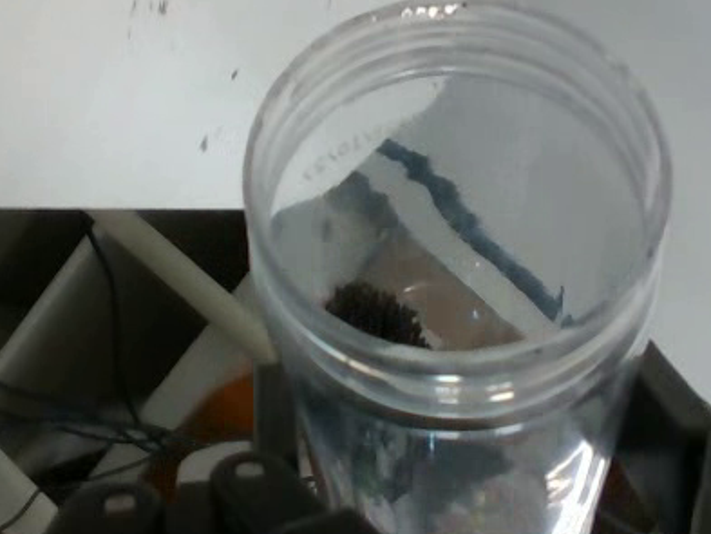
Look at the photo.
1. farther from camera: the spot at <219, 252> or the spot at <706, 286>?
The spot at <219, 252>
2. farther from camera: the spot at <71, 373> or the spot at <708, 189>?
The spot at <71, 373>
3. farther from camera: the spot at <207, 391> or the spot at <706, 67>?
The spot at <207, 391>
